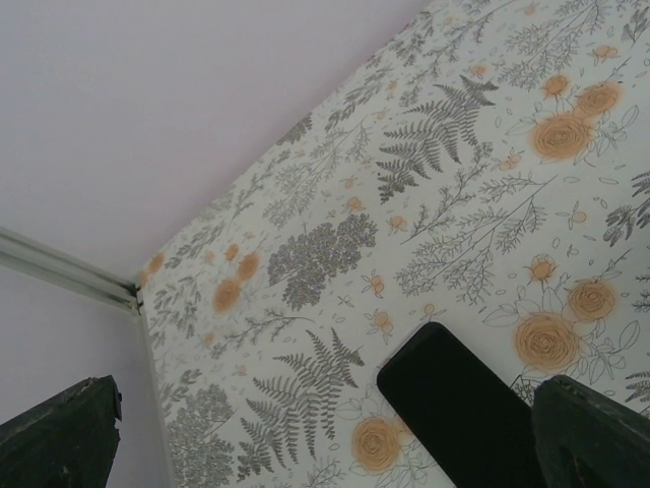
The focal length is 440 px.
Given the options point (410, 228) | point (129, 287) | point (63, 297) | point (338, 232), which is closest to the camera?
point (410, 228)

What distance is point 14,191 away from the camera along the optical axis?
1.590 ft

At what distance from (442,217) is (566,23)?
21.9 cm

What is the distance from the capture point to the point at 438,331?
342mm

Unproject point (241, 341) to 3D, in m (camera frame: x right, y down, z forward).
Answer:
(-0.087, 0.101, 0.456)

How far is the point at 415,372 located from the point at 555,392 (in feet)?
0.856

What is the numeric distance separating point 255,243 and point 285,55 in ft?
0.729

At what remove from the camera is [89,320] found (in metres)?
0.554

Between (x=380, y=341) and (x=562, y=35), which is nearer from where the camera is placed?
(x=380, y=341)

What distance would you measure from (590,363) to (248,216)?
0.382 m

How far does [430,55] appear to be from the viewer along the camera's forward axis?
48.7 cm

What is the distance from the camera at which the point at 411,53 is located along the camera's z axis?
0.505 meters

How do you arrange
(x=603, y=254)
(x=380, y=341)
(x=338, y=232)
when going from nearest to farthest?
(x=603, y=254) → (x=380, y=341) → (x=338, y=232)

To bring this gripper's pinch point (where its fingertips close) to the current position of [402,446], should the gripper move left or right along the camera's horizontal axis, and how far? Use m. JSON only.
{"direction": "right", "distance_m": 0.057}

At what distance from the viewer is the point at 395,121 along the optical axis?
47.3 centimetres

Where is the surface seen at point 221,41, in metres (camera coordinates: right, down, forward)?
(-0.112, -0.219, 0.470)

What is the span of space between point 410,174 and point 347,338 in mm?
169

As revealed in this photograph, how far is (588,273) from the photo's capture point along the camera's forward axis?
31.0cm

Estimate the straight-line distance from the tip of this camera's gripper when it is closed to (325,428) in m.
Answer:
0.294

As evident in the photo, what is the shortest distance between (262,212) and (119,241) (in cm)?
21.5

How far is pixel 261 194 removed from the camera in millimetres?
540

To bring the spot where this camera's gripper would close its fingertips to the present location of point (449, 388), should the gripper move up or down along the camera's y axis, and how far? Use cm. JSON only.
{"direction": "down", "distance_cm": 7.1}

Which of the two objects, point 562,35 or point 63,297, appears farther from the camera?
point 63,297

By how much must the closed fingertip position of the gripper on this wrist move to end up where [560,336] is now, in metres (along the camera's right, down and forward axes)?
(0.161, 0.029, 0.208)

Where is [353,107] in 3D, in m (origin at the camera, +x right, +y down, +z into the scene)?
(0.034, -0.161, 0.519)

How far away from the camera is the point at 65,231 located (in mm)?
543

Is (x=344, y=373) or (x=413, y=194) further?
(x=413, y=194)
